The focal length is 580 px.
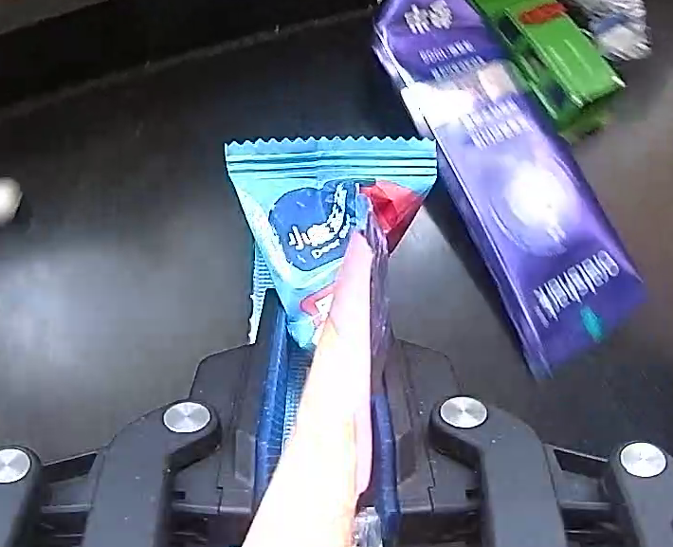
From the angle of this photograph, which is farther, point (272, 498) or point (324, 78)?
point (324, 78)

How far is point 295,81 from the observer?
20.5cm

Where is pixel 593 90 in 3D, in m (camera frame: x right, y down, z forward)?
(0.094, -0.062, 0.188)

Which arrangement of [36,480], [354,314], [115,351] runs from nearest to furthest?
[36,480]
[354,314]
[115,351]

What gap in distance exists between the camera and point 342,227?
116 mm

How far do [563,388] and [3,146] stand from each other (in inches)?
8.34

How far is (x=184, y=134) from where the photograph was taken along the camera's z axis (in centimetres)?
19.5

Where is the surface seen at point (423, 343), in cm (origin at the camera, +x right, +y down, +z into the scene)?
(2.7, 2.2, 17.9)

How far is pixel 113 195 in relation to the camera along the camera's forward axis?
0.185 metres

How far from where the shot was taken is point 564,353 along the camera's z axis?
0.179 m

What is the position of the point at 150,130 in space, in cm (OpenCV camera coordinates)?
(-6.6, -4.9, 19.4)

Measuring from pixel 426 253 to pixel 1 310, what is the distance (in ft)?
0.462

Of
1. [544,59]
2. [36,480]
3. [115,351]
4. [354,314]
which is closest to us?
[36,480]

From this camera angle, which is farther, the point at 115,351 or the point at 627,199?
the point at 627,199

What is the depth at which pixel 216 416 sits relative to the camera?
3.30 inches

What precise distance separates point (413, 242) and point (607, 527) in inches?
5.11

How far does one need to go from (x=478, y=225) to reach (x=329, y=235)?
0.081 m

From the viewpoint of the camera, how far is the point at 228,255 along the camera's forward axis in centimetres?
18.3

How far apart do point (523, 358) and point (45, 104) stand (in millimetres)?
190

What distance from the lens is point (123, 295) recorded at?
175mm

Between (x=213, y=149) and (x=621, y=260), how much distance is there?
0.484 ft

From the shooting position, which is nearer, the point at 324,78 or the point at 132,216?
the point at 132,216

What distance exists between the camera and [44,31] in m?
0.165
